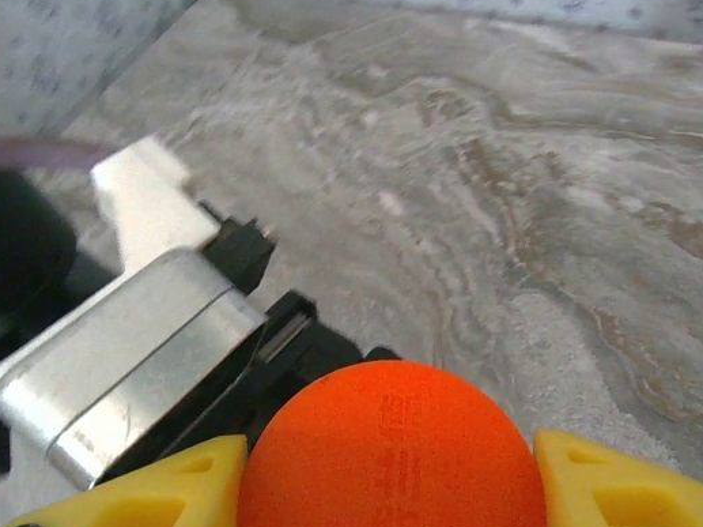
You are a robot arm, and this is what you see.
<question>From the camera's view, which side of the gripper is the marble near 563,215 on, right or left?</question>
<answer>right</answer>
<question>Held up as a printed transparency and seen from its printed side, which side of the marble would the orange cap near 392,480 be on, left or right?</question>
<answer>left</answer>
<question>Measuring distance in pixels from the image's bottom edge, which of the orange cap near 392,480 or the marble is farther?</question>
<answer>the marble</answer>
<question>To touch the orange cap near 392,480, would the camera have to travel farther than the marble is from it?</question>
<answer>no</answer>
